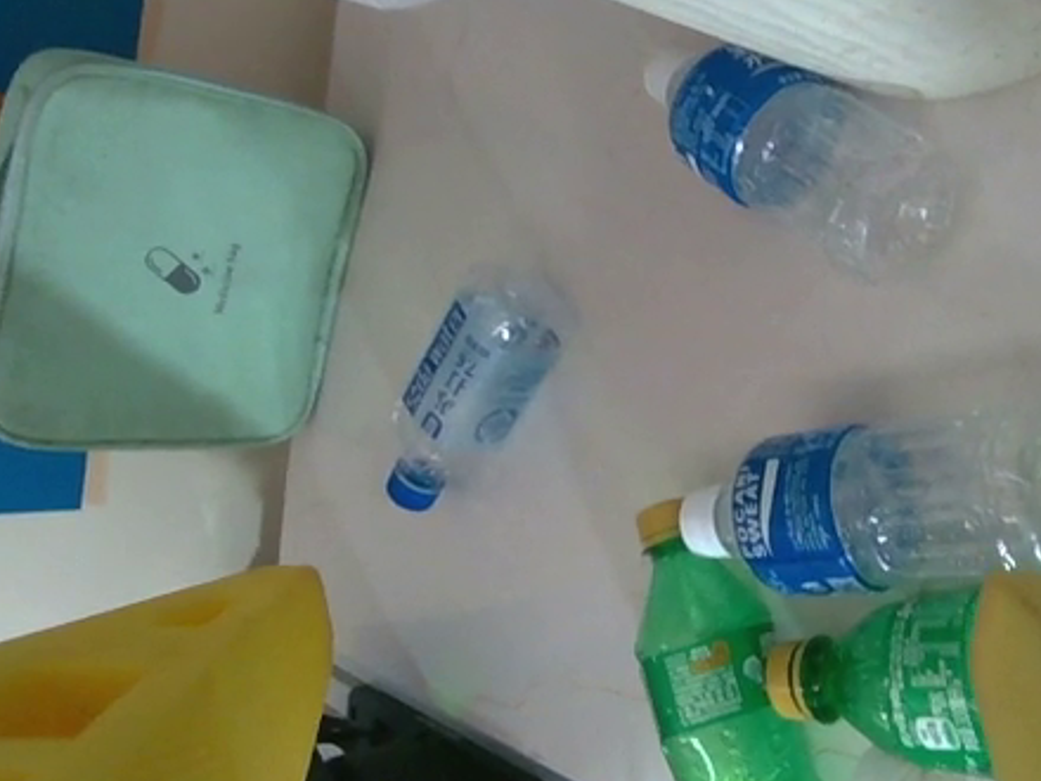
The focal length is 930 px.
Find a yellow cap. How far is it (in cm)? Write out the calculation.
Position in the image: (781, 666)
Endpoints: (786, 645), (791, 718)
Apparent size = sqrt((791 - 786)^2 + (718 - 645)^2) = 73 px
Physical size: about 2.7 cm
Distance from the camera = focal length * physical size / apparent size = 930 * 2.7 / 73 = 34.4 cm
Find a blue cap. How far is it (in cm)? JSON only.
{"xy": [415, 495], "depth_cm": 55.8}
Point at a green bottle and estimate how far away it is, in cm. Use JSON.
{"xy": [741, 760], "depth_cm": 35.9}
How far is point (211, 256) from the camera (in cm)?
63.6
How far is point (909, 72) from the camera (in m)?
0.35
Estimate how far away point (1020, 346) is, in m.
0.35
